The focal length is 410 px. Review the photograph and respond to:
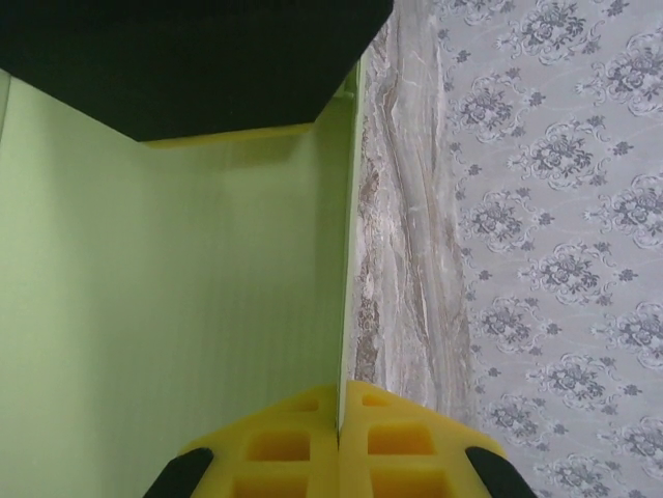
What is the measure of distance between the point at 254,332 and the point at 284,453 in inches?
1.95

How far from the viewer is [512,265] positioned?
1.411ft

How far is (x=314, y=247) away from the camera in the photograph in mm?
120

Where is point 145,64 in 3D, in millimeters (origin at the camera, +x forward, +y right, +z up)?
(60, -28, 28)

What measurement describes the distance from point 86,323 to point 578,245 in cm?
41.6

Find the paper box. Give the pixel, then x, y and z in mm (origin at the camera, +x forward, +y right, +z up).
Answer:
(185, 291), at (119, -43, -12)

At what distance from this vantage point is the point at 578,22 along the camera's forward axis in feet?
1.160

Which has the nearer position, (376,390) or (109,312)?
(376,390)

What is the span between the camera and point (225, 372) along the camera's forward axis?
0.389ft

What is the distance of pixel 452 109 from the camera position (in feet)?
1.412

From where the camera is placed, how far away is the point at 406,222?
326mm

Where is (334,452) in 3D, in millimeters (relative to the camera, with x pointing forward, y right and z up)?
(63, 0, -32)

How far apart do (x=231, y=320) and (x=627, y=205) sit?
0.389 meters

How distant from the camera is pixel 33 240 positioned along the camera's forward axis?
0.368 ft

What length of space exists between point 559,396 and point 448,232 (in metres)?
0.221

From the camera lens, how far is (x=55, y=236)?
0.114 m

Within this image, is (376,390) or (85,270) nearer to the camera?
(376,390)

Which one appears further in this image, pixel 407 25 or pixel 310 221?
pixel 407 25
